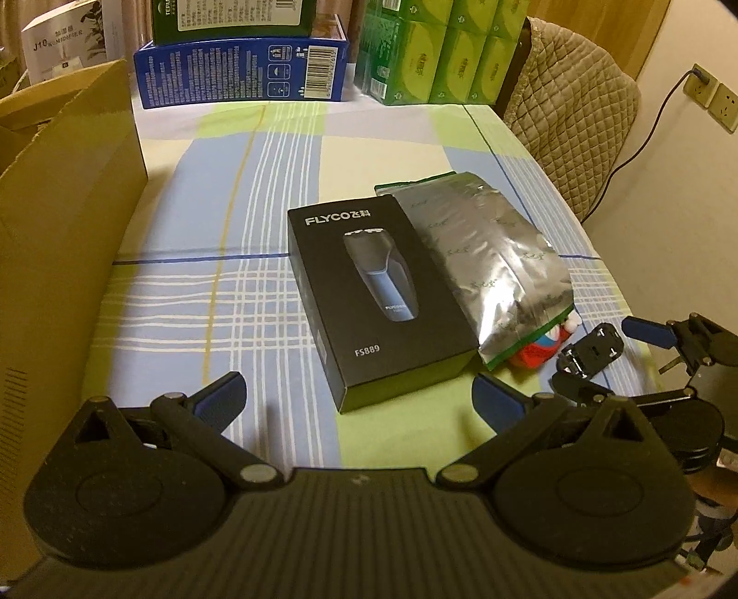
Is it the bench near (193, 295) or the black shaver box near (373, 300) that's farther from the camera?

bench

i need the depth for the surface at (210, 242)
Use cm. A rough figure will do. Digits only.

25

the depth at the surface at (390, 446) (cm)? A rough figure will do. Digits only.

18

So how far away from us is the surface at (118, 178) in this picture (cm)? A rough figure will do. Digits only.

21

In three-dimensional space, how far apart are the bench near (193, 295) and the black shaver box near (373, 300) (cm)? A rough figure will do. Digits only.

13

